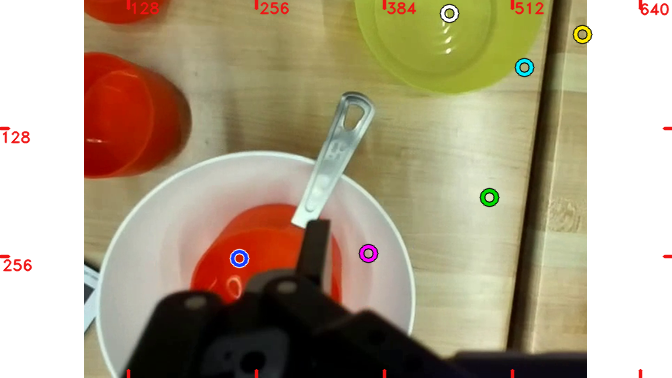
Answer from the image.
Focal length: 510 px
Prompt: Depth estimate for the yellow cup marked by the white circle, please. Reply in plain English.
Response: 350 mm.

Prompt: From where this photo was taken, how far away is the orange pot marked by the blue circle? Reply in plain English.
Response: About 293 mm from the camera.

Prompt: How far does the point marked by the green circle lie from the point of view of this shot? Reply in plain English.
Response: That's 368 mm.

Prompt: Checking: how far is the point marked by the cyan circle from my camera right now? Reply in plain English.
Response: About 358 mm.

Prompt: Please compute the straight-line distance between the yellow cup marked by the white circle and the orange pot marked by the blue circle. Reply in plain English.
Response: Roughly 216 mm.

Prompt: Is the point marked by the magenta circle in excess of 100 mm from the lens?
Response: yes

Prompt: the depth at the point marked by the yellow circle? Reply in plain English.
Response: Around 357 mm.

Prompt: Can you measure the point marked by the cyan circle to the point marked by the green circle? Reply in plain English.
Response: They're about 97 mm apart.

